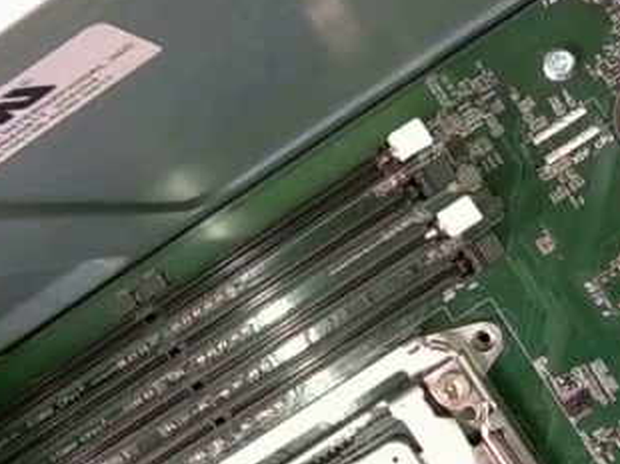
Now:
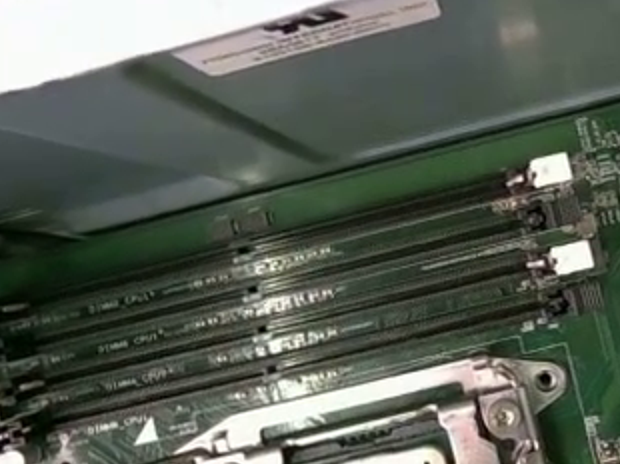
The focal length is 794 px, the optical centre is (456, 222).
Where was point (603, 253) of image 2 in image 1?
[494, 200]
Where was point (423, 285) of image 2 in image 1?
[334, 289]
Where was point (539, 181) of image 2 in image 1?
[402, 153]
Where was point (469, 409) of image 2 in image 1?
[417, 393]
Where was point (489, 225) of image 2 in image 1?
[377, 210]
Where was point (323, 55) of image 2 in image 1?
[72, 125]
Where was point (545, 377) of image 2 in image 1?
[482, 336]
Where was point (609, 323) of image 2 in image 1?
[525, 264]
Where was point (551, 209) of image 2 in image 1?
[422, 176]
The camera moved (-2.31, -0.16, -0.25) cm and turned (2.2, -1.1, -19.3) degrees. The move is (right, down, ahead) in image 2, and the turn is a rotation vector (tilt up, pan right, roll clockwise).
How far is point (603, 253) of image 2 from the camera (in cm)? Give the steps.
Same point in image 1: (494, 200)
Lens distortion: small
Without the rotation = (494, 200) rotated by (-2.2, 1.1, 19.3) degrees = (509, 246)
Shift in x = 509 - 603 = -94 px
Pixels from centre = 509 - 456 = 53 px
Depth = (focal length · move right - pixels from centre · move ahead) / shift = (794 · (-2.31) - 53 · (-0.25)) / (-94) = (-1834.14 - (-13.25)) / (-94) = -1820.89 / (-94) = 19.4 cm
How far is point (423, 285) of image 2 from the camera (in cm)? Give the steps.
Same point in image 1: (334, 289)
Lens distortion: small
Without the rotation = (334, 289) rotated by (-2.2, 1.1, 19.3) degrees = (329, 277)
Shift in x = 329 - 423 = -94 px
Pixels from centre = 329 - 456 = -127 px
Depth = (focal length · move right - pixels from centre · move ahead) / shift = (794 · (-2.31) - (-127) · (-0.25)) / (-94) = (-1834.14 - 31.75) / (-94) = -1865.89 / (-94) = 19.8 cm
